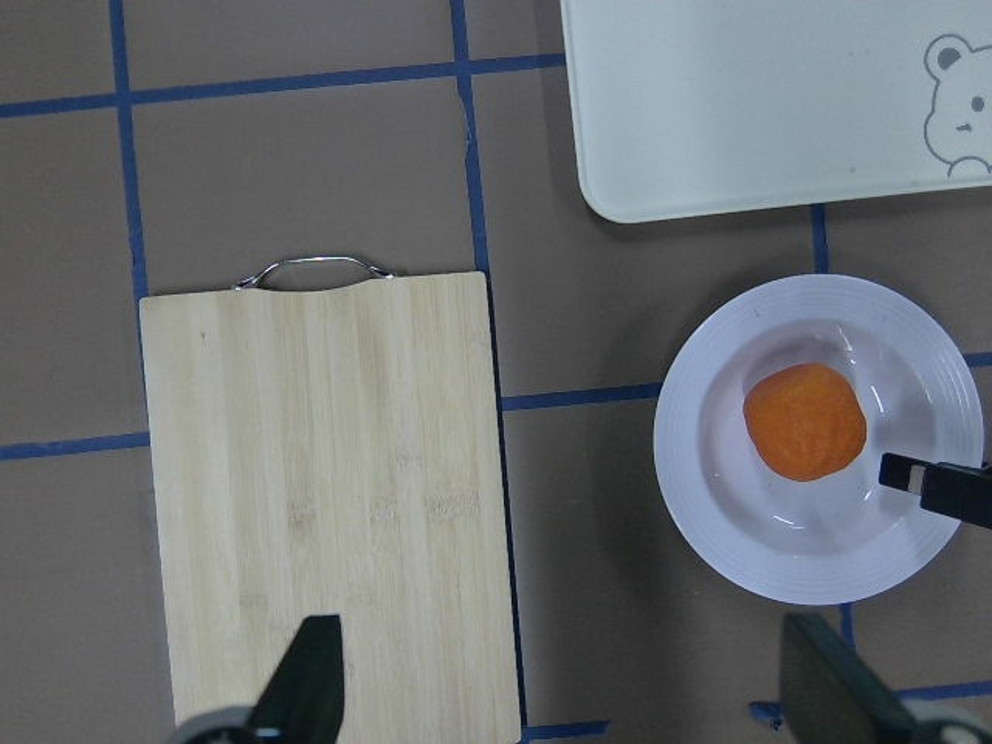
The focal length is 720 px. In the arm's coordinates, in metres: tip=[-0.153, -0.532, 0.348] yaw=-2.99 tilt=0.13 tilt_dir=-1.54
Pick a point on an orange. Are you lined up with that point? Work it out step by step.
Orange: at (803, 417)
Spot straight below the gripper: (514, 464)
Error right in the image ≈ 0.180 m
Error up in the image ≈ 0.033 m
Image right, in the arm's axes = (cos(yaw), sin(yaw)) = (cos(-2.99), sin(-2.99)) = (-0.989, -0.151)
Image up, in the arm's axes = (-sin(yaw), cos(yaw)) = (0.151, -0.989)
Move = error right · image right + error up · image up = 0.180 · (-0.989, -0.151) + 0.033 · (0.151, -0.989) = (-0.173, -0.060) m
New position = tip + move = (-0.153, -0.532) + (-0.173, -0.060) = (-0.326, -0.592) m
Length of the move = √((-0.173)² + (-0.060)²) = 0.183 m
Lined up (within 0.02 m)? 0.183 ≥ 0.02, so no
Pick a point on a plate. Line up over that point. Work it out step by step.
Plate: at (839, 538)
Spot straight below the gripper: (514, 464)
Error right in the image ≈ 0.224 m
Error up in the image ≈ -0.055 m
Image right, in the arm's axes = (cos(yaw), sin(yaw)) = (cos(-2.99), sin(-2.99)) = (-0.989, -0.151)
Image up, in the arm's axes = (-sin(yaw), cos(yaw)) = (0.151, -0.989)
Move = error right · image right + error up · image up = 0.224 · (-0.989, -0.151) + (-0.055) · (0.151, -0.989) = (-0.230, 0.021) m
New position = tip + move = (-0.153, -0.532) + (-0.230, 0.021) = (-0.383, -0.511) m
Length of the move = √((-0.230)² + 0.021²) = 0.231 m
Lined up before the move (within 0.02 m)? 0.231 ≥ 0.02, so no
